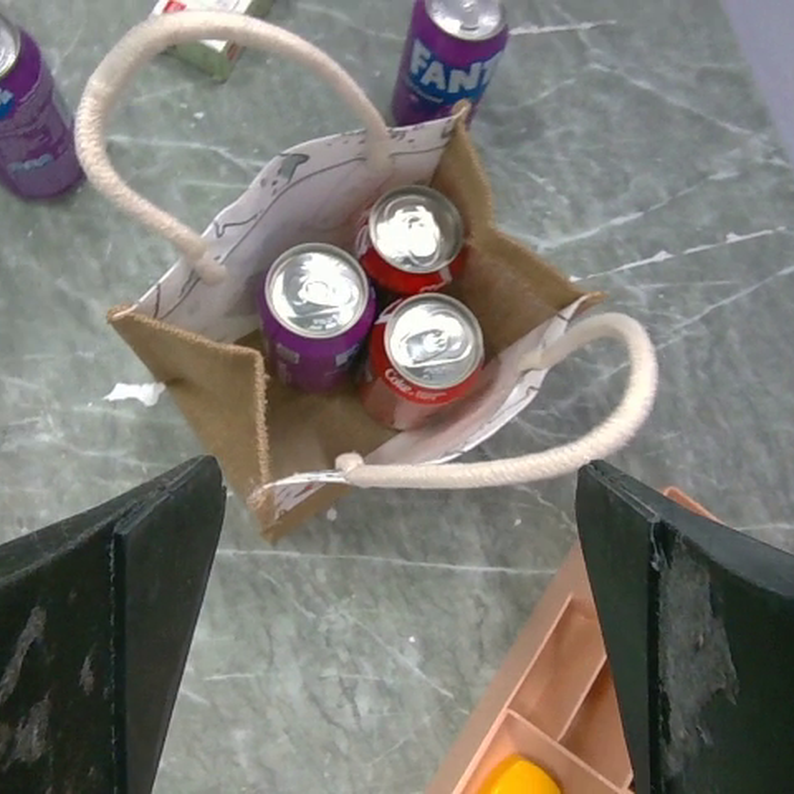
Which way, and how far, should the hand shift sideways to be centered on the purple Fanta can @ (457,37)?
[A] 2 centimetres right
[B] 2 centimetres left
[A]
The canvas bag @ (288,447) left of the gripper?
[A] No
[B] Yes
[B]
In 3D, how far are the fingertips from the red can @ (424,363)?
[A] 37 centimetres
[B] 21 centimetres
[B]
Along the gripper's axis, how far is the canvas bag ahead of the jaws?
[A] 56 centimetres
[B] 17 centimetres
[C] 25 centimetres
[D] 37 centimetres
[B]
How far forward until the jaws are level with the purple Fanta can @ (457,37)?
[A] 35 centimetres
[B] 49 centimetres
[A]
